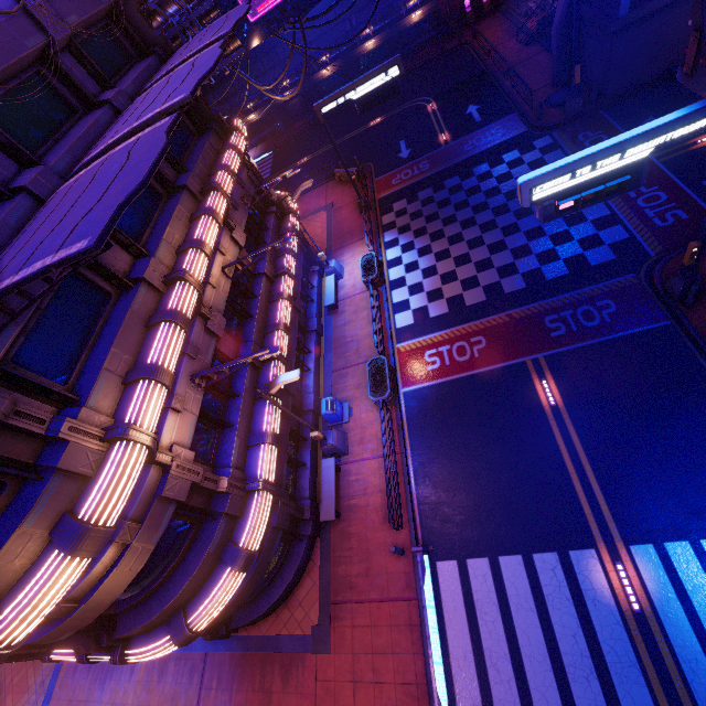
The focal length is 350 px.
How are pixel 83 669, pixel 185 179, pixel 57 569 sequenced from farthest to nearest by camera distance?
pixel 83 669
pixel 185 179
pixel 57 569

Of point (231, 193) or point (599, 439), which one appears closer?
point (599, 439)

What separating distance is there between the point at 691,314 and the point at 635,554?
8.54m

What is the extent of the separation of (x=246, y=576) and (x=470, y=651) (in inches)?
287

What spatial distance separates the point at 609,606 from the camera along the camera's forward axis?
32.3 feet

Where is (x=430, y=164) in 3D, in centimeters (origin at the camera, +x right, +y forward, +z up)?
(556, 2523, 1345)

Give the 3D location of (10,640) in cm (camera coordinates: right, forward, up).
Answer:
(-629, 648, -528)

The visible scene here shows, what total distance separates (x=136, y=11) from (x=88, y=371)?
14.1m

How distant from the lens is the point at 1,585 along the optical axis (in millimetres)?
6570

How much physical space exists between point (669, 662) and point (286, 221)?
72.3 feet

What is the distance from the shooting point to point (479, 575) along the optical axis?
37.8 feet

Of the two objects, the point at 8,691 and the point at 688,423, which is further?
the point at 8,691

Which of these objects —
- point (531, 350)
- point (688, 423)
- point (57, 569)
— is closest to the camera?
point (57, 569)

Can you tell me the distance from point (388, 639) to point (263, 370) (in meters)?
10.2

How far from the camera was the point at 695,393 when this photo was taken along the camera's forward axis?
11.5 meters

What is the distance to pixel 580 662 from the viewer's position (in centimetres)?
954

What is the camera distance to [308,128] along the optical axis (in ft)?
129

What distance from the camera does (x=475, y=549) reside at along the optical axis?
39.1ft

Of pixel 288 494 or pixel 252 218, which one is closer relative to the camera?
pixel 288 494

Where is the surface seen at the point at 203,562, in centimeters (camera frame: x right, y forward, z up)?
(-421, 994, -588)

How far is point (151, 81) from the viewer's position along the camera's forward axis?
38.6ft

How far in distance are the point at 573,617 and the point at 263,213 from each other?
21.1 m

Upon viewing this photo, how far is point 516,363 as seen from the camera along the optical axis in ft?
48.3
